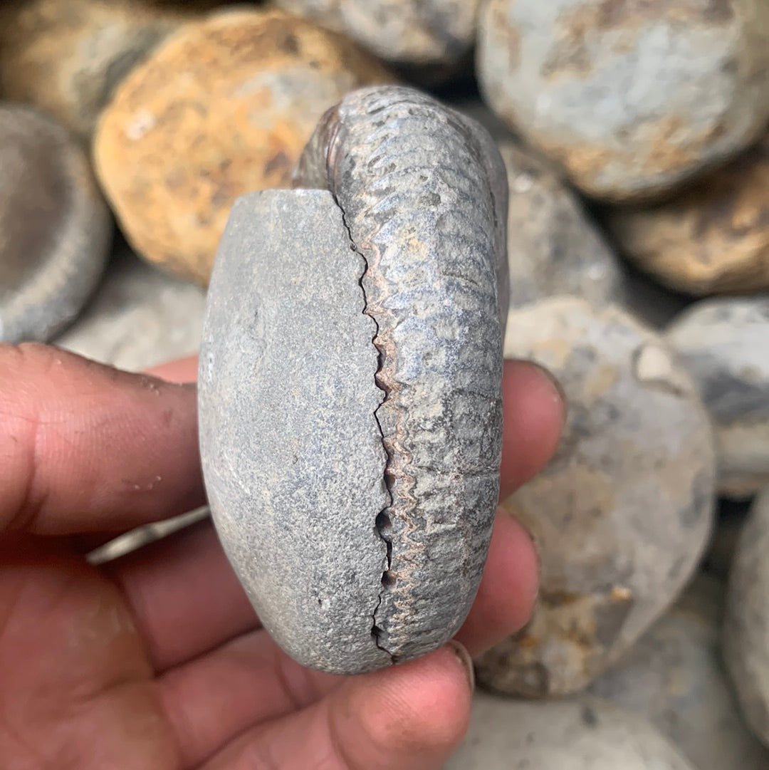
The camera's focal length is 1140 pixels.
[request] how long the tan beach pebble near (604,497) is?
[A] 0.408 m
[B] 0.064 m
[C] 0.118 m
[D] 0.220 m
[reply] B
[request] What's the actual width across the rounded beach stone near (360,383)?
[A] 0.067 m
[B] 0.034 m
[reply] B
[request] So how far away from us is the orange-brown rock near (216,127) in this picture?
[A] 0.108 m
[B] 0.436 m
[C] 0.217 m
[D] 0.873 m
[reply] C
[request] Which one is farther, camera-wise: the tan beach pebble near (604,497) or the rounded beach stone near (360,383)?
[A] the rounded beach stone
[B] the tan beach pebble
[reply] B
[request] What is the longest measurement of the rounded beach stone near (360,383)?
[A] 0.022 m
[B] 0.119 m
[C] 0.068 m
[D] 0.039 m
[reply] C
